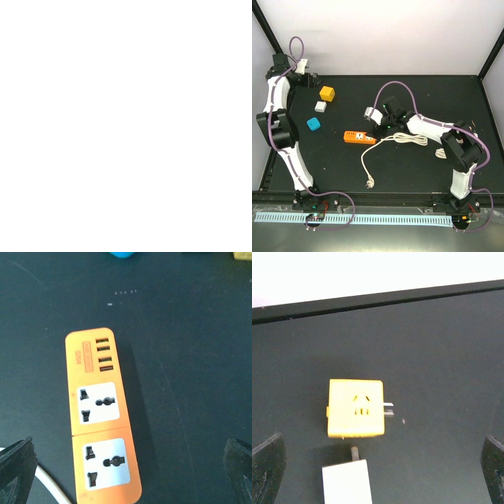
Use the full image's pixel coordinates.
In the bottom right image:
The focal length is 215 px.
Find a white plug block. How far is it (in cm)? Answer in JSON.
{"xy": [347, 481], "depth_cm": 22.9}
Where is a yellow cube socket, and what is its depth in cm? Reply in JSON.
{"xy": [355, 408], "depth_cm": 22.5}
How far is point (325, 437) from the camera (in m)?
0.264
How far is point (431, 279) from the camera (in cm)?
38.4
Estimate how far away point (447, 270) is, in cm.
37.5
